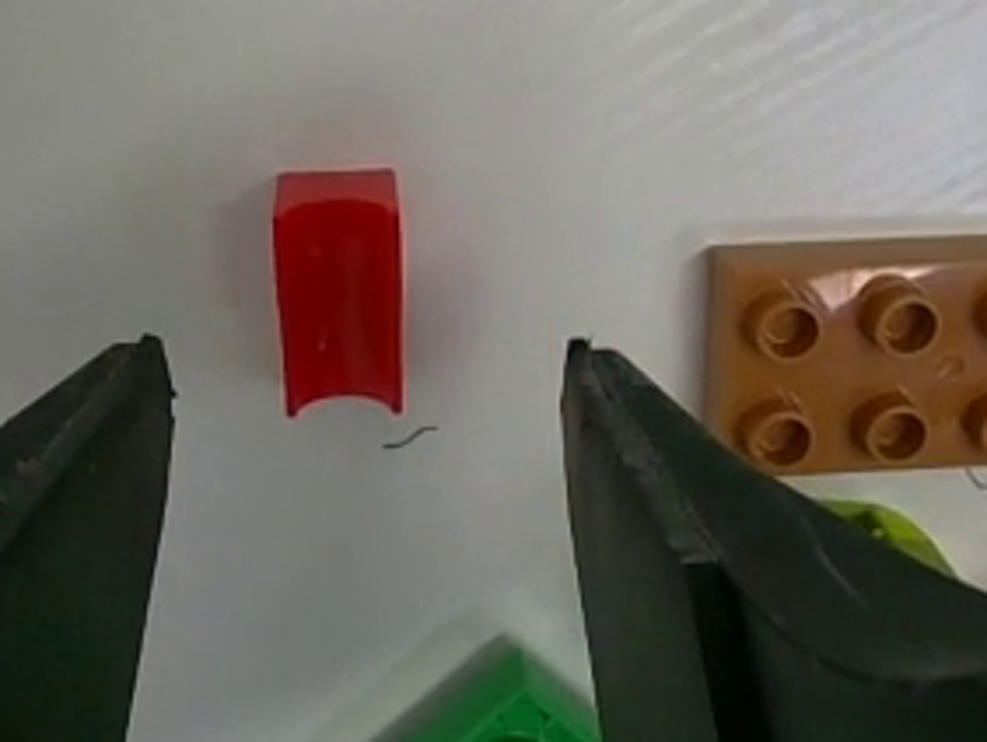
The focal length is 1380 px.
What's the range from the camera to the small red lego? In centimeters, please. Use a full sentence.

The image puts the small red lego at a depth of 17.8 centimeters.

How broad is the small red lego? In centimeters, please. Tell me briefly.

Edge to edge, the small red lego spans 1.6 centimeters.

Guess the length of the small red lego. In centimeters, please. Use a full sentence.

The longest measurement of the small red lego is around 3.0 centimeters.

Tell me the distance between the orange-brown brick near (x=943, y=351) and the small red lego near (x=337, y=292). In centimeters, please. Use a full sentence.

The actual distance between the orange-brown brick and the small red lego is close to 8.3 centimeters.

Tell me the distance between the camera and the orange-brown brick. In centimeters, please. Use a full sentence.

The orange-brown brick has a depth from the camera of 18.6 centimeters.

